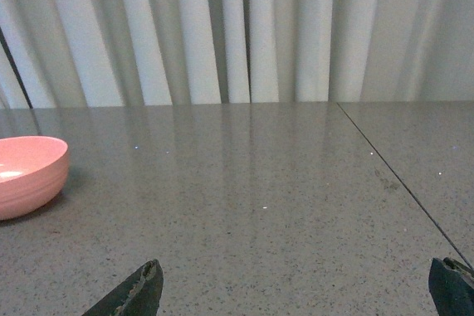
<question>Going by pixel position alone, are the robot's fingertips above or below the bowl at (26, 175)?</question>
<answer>In the shot, the robot's fingertips are below the bowl at (26, 175).</answer>
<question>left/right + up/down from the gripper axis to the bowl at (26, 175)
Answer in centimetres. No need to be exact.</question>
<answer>The alignment correction needed for the bowl at (26, 175) in the gripper frame is 23 centimetres to the left and 7 centimetres down.</answer>
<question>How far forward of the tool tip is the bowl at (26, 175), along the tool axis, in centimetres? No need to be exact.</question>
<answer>Close to 20 centimetres.</answer>
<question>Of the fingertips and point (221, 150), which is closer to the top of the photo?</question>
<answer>Point (221, 150) is closer to the top edge than the fingertips.</answer>
